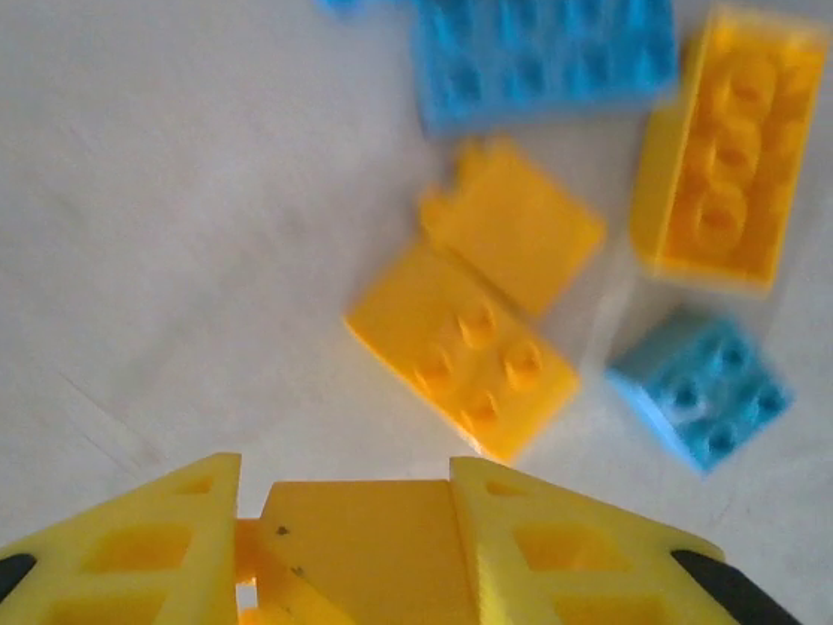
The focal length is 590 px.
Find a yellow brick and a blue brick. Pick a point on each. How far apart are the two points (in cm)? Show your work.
Yellow brick: at (721, 155), depth ≈ 14.8 cm
Blue brick: at (699, 379), depth ≈ 15.0 cm
Gap in the image plane ≈ 5.8 cm
Depth gap = 15.0 − 14.8 = 0.2 cm
Total distance = √(gap in the image plane² + depth gap²) = √(5.8² + 0.2²) = 5.8 cm
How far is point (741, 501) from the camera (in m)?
0.173
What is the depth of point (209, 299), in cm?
16.5
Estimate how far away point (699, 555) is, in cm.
6.1
